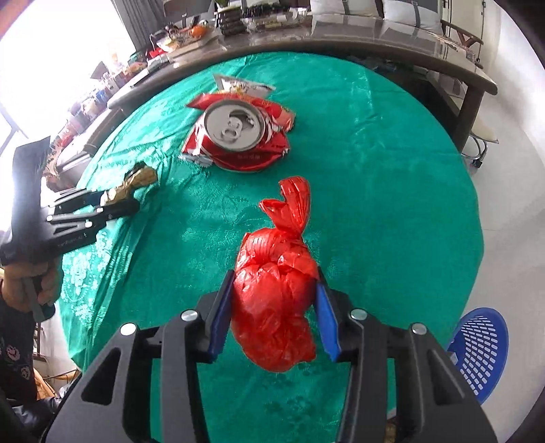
As the crow flies, the gold bag near (136, 181) to the knotted red plastic bag near (276, 293) is 20.1 cm.
Straight-line distance, the spot at pixel (127, 86) to the spot at pixel (290, 170): 82.2 cm.
The gold bag near (136, 181) sits 19.7 cm from the camera.
From where the picture was taken, the spot at pixel (216, 57) is about 39.5 cm away.
The knotted red plastic bag near (276, 293) lies at roughly 9.9 cm from the camera.
The distance between the lens and the spot at pixel (337, 295) is 9.2 cm.
For the spot at pixel (127, 86) versus the spot at pixel (232, 181), closer to the camera is the spot at pixel (232, 181).
